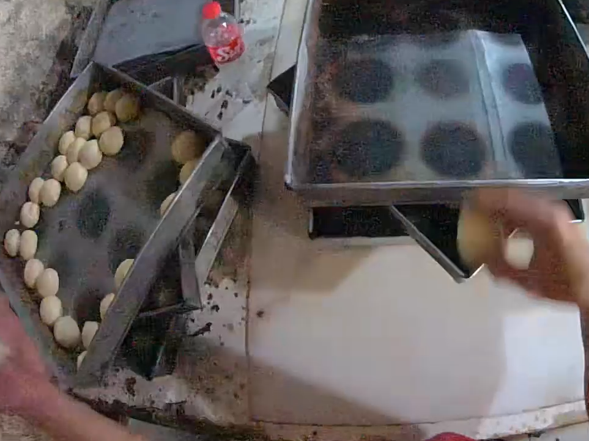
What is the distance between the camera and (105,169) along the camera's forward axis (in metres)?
0.589

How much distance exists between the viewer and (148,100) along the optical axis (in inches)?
23.13

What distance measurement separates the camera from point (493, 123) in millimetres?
441

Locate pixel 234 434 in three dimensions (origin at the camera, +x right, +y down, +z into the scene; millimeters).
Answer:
(-109, 324, 511)

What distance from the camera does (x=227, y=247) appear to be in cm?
62.8

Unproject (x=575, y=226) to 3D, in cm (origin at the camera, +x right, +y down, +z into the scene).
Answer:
(21.2, 0.5, 22.9)

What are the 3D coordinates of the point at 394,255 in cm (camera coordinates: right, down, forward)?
(14.6, 5.2, 53.7)

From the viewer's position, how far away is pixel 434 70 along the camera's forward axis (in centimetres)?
49.6

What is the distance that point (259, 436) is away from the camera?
0.504m

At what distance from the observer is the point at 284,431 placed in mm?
499

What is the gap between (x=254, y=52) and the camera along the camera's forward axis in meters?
0.767

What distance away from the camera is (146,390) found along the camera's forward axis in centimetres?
58.5
